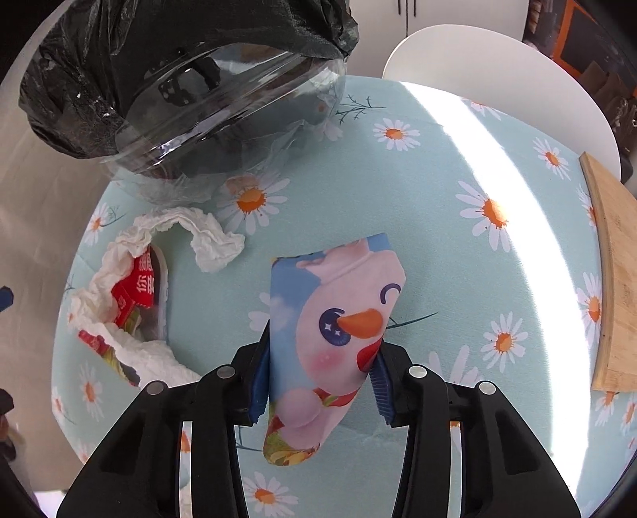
> Farther one, the spot at <251, 195> or the crumpled cartoon snowman wrapper at <335, 319>? Tell me briefly.
The spot at <251, 195>, by depth.
> Okay, how far behind the spot at <272, 387> does the spot at <214, 348> sit? Tell me briefly.
Looks like 5.6 centimeters.
> Tell me the distance from the viewpoint to the spot at <319, 397>. Answer in a sentence.
I'd say 8.6 centimeters.
> What's the distance to the spot at <226, 98> from the camera position? Tell me briefly.
9.4 centimeters from the camera.
> How much distance separates the camera from the spot at <252, 169>? Answer in a sentence.
I'd estimate 16.7 centimeters.
